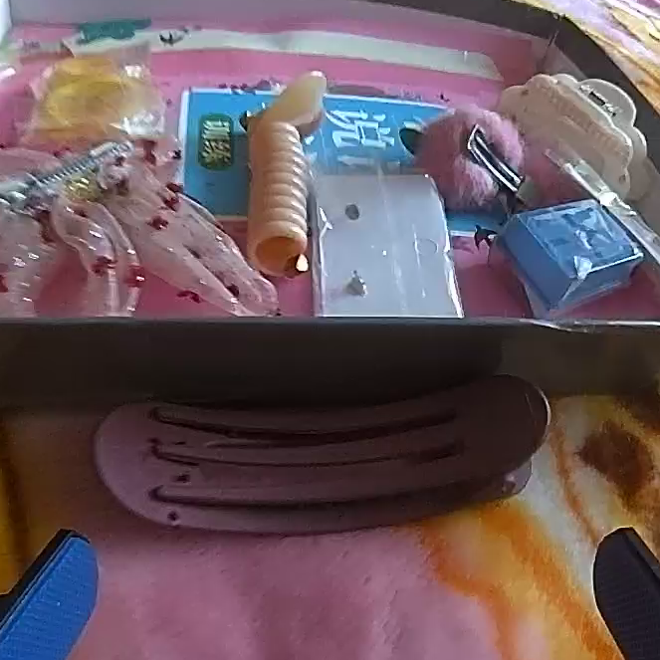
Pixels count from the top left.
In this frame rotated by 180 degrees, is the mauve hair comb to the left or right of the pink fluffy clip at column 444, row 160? Right.
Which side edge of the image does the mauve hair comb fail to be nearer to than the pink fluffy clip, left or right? Right.
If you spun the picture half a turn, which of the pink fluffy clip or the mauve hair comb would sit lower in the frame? The pink fluffy clip.
